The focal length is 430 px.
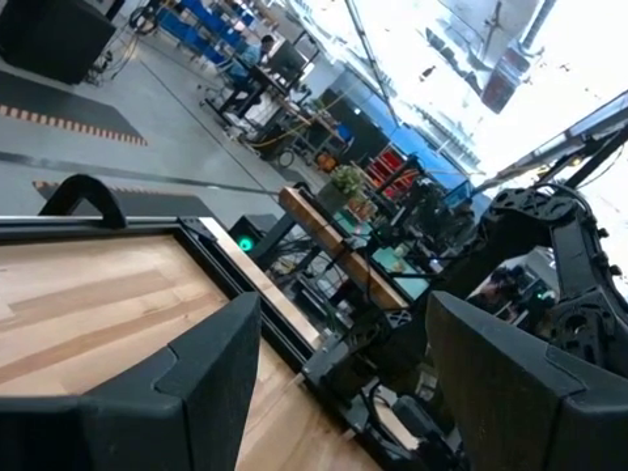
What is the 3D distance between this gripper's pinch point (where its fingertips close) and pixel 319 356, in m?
0.609

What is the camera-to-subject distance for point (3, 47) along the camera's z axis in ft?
9.210

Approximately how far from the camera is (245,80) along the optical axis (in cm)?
545.8

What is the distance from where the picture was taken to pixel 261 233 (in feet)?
7.402

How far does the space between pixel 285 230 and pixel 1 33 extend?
252.0 cm

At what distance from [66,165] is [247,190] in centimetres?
232.7

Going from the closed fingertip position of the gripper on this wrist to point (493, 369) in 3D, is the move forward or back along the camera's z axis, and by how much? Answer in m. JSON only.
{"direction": "back", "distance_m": 0.034}

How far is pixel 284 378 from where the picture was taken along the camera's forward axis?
2.050 ft

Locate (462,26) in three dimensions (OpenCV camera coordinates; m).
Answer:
(1.658, -2.329, 4.730)

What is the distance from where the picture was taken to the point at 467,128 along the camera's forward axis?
16.316 ft

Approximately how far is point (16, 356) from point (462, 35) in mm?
5384

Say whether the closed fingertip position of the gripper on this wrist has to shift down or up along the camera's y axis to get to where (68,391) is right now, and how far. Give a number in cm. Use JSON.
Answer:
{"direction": "down", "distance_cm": 11.4}

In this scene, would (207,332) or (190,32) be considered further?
(190,32)

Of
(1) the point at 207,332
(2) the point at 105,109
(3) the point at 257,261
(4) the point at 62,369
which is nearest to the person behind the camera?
(1) the point at 207,332

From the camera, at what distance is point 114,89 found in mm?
3923

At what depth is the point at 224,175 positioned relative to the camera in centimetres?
435.7

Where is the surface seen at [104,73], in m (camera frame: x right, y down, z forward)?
(-2.006, -1.544, 4.013)

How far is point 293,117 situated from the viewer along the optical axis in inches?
214.43

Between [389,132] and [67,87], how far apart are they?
3.456 metres

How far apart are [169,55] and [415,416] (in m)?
6.499

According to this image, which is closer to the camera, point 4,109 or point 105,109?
point 4,109

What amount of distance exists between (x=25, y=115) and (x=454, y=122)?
4258mm

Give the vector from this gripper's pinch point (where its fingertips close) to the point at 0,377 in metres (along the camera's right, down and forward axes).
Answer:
(-0.254, 0.091, 0.215)

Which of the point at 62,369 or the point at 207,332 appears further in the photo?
the point at 62,369

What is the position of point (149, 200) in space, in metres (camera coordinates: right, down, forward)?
(-1.081, -0.228, 2.776)

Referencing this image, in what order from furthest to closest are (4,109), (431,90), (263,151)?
(263,151) → (431,90) → (4,109)

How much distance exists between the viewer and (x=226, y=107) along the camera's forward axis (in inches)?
220.07
